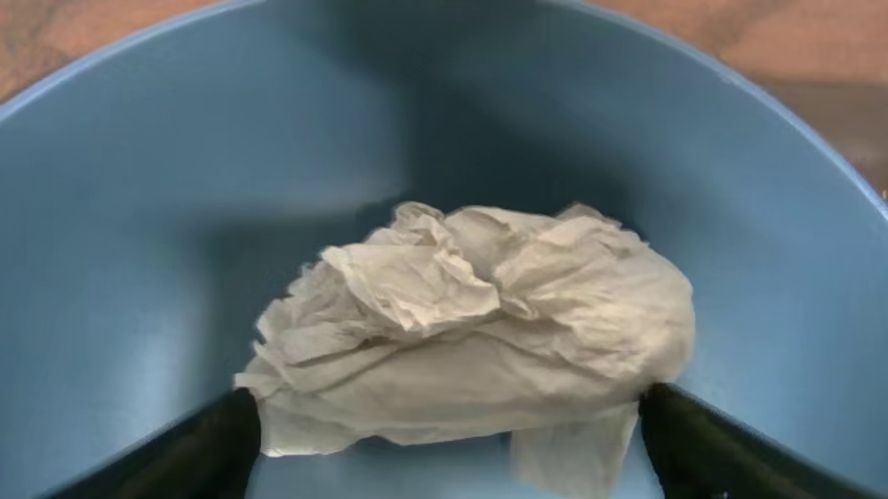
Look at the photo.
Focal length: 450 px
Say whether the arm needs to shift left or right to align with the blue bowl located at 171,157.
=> Should be left.
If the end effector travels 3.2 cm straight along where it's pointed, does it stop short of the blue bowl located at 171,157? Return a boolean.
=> False
